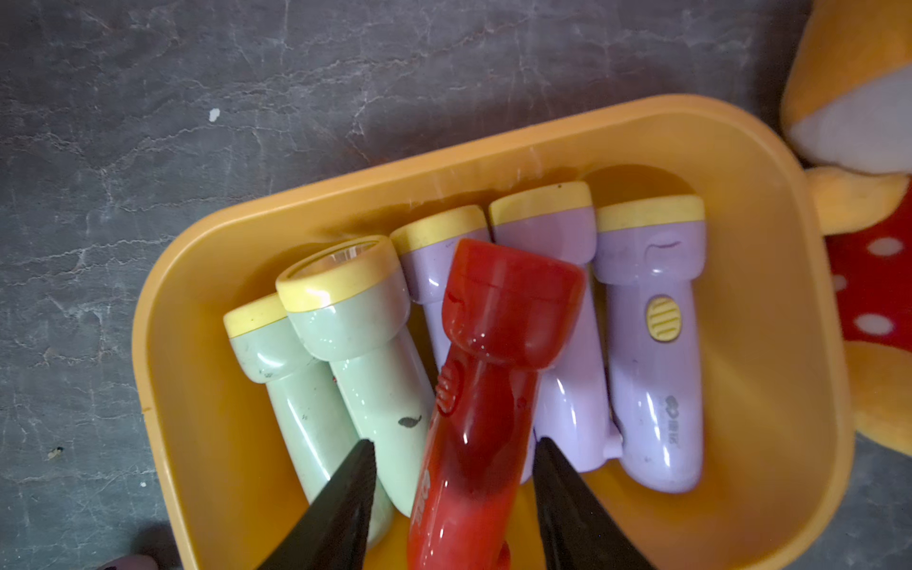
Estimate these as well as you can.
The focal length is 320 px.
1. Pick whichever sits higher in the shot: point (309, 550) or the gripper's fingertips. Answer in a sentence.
In the shot, the gripper's fingertips appear higher than point (309, 550).
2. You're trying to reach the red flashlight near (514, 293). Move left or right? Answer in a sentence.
Relative to the gripper, the red flashlight near (514, 293) is on the right.
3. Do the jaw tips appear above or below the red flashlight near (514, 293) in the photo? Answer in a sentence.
The jaw tips appear below the red flashlight near (514, 293) in the photo.
